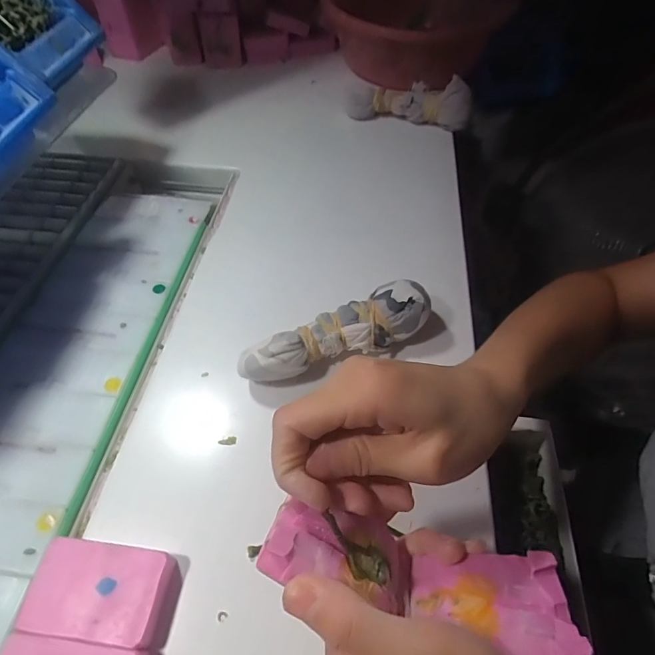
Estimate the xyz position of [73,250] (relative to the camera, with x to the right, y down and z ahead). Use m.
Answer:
(-0.245, -0.074, 0.401)

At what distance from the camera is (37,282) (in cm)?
38.0

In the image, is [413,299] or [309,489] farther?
[413,299]

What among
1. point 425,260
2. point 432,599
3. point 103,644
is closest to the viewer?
point 432,599

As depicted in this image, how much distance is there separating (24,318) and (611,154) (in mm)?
991

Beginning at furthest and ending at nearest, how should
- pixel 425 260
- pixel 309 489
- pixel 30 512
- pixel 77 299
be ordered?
pixel 425 260
pixel 77 299
pixel 30 512
pixel 309 489

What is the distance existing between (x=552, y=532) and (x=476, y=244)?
0.692m

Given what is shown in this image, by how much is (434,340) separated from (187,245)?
25.2cm

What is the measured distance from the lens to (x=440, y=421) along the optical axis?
0.167m

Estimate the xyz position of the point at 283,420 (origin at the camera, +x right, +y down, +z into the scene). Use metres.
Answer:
(-0.018, 0.038, 0.168)

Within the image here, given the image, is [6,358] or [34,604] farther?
[6,358]

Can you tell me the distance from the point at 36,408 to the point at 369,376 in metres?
0.264

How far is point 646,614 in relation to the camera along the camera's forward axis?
0.288 metres

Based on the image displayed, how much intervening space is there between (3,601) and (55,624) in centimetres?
4.2

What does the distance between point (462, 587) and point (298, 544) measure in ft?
0.267

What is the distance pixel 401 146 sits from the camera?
56.7 cm

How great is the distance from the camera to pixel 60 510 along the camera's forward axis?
0.259 meters

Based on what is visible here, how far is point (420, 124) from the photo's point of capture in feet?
1.719

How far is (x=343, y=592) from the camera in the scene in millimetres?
159

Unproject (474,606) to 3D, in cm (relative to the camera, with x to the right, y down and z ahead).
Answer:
(6.4, 12.1, 18.0)

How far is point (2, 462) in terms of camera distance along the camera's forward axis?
0.905 ft

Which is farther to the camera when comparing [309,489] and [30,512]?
[30,512]

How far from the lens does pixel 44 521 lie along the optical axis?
254mm
